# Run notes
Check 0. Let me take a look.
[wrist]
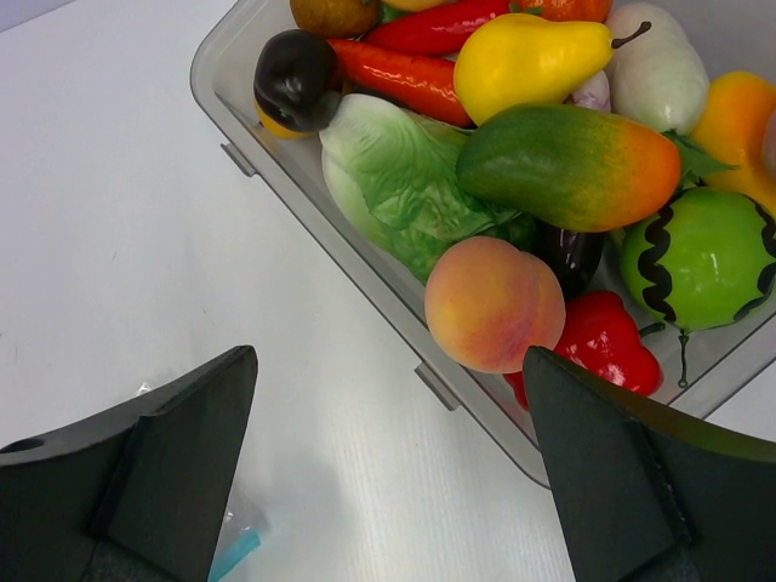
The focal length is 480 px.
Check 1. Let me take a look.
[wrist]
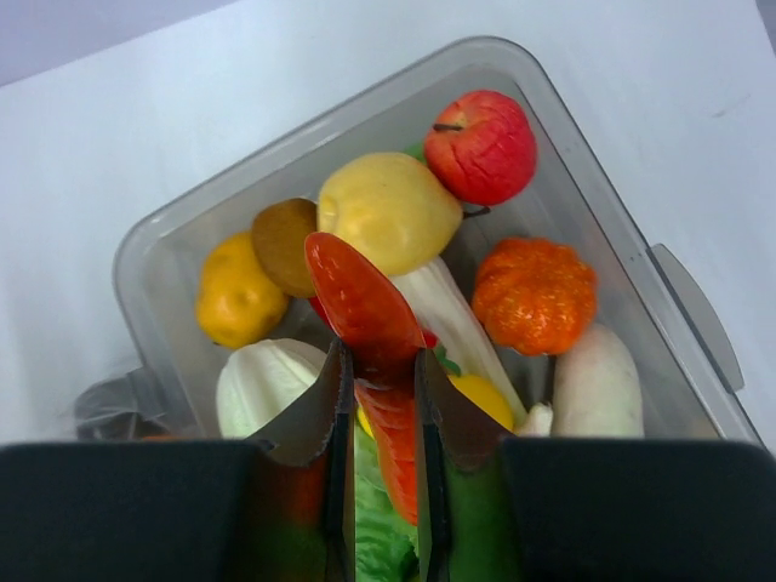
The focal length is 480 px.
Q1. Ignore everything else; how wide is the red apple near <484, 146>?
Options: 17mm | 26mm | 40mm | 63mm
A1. 63mm

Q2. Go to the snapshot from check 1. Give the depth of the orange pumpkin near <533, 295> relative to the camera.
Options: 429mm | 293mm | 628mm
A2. 293mm

